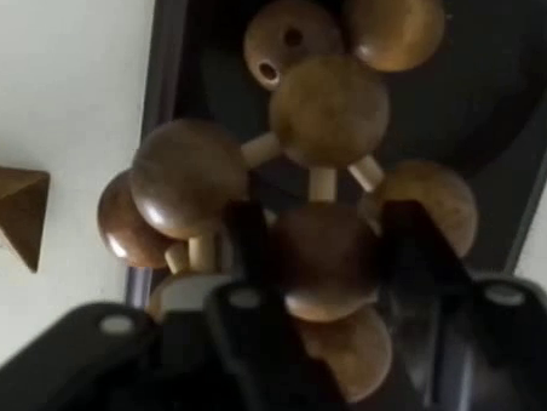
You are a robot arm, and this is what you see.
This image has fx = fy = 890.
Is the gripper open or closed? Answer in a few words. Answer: Partly open, around a ball
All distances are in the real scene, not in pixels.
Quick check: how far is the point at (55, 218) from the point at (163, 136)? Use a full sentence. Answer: The real-world distance between the point at (55, 218) and the point at (163, 136) is approximately 8.7cm.
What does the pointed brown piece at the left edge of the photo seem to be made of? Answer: It seems to be made of wood.
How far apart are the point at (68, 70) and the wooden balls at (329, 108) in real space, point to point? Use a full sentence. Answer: The 3D distance between the point at (68, 70) and the wooden balls at (329, 108) comes to 8.6cm.
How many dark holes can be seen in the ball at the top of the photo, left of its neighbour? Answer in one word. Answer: Two
